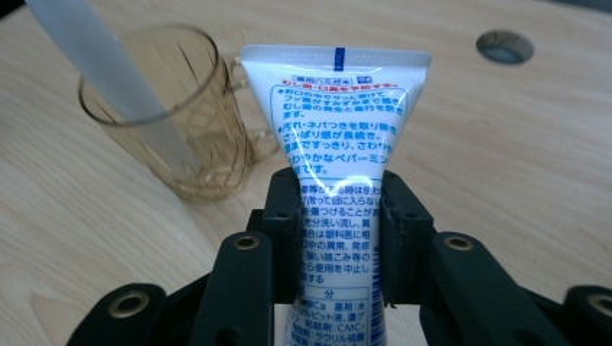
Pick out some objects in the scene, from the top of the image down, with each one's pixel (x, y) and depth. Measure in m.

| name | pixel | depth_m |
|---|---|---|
| white plastic stick | [77, 29] | 0.133 |
| transparent brown cup | [184, 67] | 0.204 |

